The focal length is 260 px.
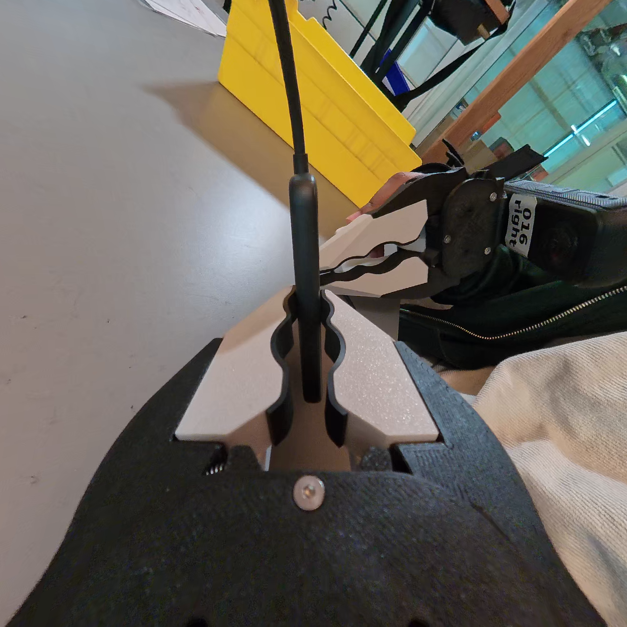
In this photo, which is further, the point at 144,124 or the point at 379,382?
the point at 144,124

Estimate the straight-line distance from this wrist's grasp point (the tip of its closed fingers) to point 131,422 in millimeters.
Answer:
106

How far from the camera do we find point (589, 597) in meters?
0.157

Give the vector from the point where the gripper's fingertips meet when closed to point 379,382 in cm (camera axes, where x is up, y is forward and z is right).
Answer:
(-3.5, -7.4, 2.0)

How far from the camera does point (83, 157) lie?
172 mm

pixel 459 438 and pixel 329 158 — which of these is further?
pixel 329 158

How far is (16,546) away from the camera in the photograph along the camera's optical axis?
0.281 feet

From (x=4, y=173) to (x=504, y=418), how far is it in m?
0.379

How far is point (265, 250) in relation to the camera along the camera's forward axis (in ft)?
0.762

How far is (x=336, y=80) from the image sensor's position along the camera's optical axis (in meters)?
0.302

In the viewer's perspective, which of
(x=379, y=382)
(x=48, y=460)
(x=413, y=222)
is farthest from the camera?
(x=413, y=222)

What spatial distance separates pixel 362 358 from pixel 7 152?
0.222 metres

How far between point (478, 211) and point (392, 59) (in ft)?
8.624

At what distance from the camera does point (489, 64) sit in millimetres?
3850

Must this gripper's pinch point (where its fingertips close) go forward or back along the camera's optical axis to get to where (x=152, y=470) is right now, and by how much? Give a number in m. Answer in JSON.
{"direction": "back", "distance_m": 0.095}

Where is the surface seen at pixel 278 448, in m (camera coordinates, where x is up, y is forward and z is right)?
(-0.077, 0.151, -0.020)

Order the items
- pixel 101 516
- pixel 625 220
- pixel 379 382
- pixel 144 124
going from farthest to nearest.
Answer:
pixel 144 124 → pixel 625 220 → pixel 379 382 → pixel 101 516

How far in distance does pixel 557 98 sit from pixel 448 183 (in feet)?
20.967

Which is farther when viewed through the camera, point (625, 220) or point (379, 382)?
point (625, 220)

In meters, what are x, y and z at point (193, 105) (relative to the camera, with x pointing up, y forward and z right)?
(0.221, 0.281, -0.128)

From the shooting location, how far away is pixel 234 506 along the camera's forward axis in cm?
4.8

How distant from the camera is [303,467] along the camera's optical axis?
15.4cm

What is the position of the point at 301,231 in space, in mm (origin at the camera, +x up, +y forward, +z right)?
(33, 106, -5)

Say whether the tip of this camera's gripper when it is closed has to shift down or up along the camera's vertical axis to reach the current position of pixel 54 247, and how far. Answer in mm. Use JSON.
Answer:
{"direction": "up", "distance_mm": 20}

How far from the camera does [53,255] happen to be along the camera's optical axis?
0.440 ft

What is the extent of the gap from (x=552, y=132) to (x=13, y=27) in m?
6.444

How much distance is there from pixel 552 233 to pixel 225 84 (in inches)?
15.89
